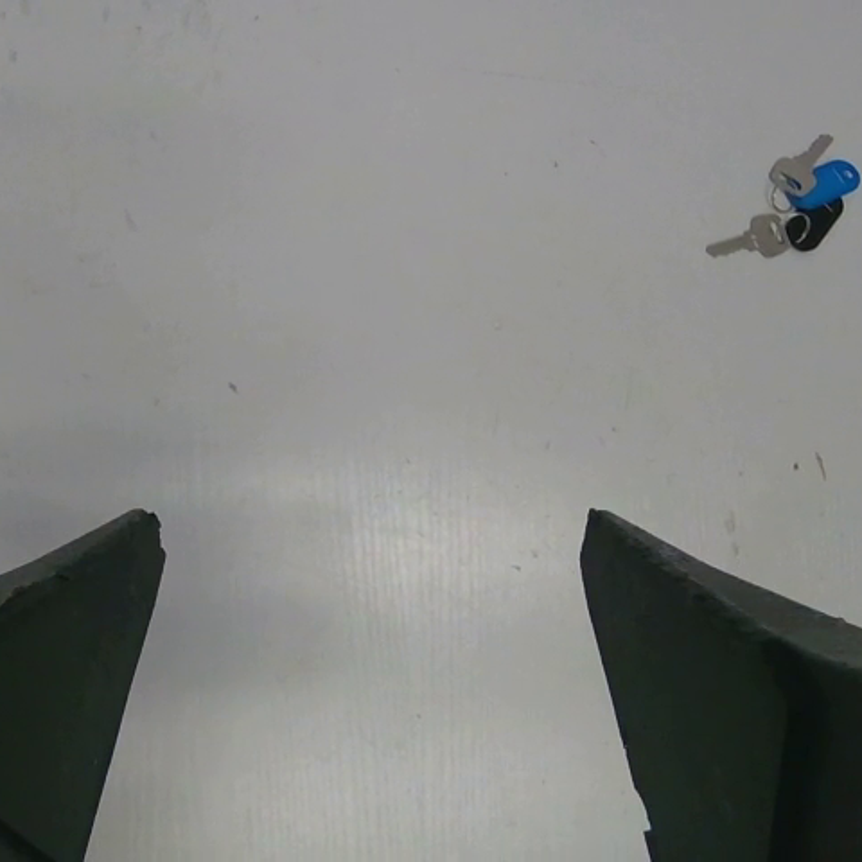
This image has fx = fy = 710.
To get closer to the small silver key at pixel (764, 237), which way should the gripper slide sideways in the camera's view, left or right?
=> Right
Would the left arm have the shorter reach to the small silver key at pixel (764, 237), if arms stood at the photo's left and right edges?
=> No
Moving the black-tagged key at pixel (809, 225) away from the photo's centre by pulling: which side is the puller on, left or right?
=> Right
If I push the black-tagged key at pixel (809, 225) from its left side, will it move toward the centre or away from the centre of the photo?
=> Away from the centre
